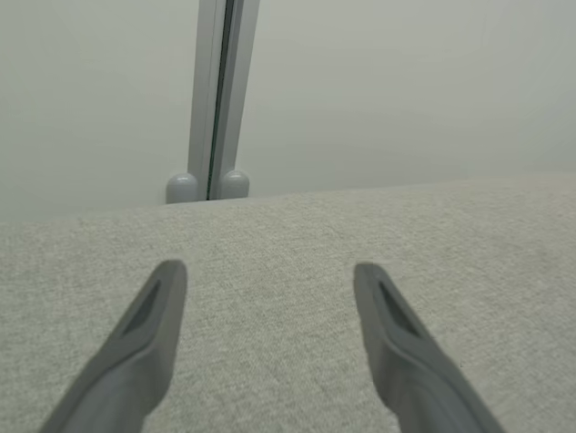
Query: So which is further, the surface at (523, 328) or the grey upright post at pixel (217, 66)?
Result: My answer is the grey upright post at pixel (217, 66).
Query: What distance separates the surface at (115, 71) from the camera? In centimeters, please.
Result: 45.8 centimeters or so.
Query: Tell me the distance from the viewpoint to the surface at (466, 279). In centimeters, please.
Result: It's 22.1 centimeters away.
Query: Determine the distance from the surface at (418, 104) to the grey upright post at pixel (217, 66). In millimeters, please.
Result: roughly 309 millimeters
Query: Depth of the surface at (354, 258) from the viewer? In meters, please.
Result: The depth is 0.227 meters.
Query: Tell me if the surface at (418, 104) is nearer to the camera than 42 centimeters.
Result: No.
